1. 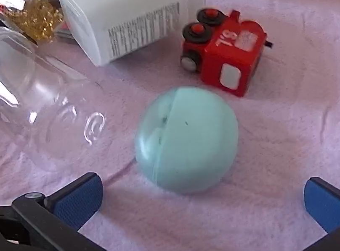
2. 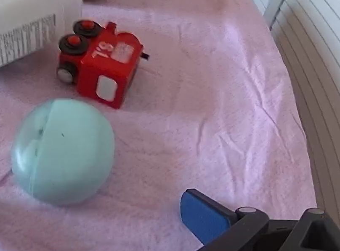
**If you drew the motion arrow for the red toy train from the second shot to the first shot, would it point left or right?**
Right.

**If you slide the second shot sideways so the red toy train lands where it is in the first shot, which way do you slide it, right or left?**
Right.

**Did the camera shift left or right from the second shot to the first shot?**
Left.

